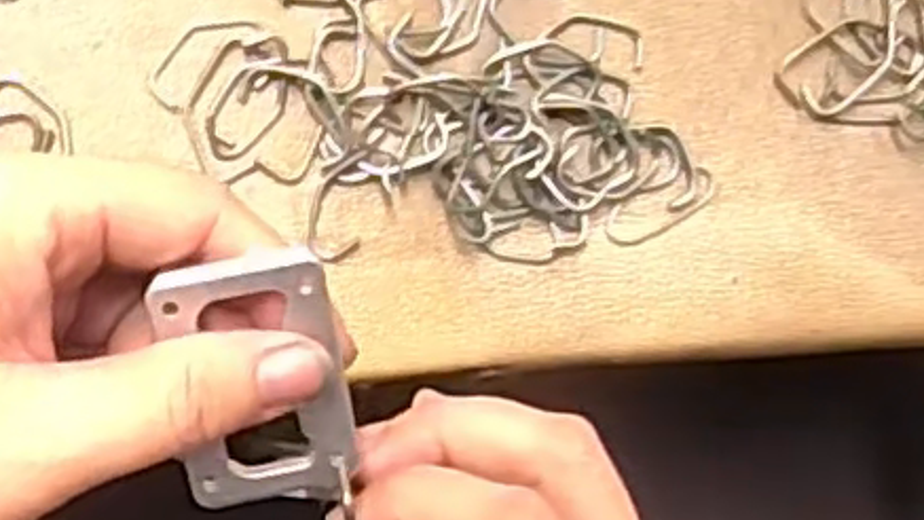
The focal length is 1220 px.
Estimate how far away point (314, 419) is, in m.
0.230
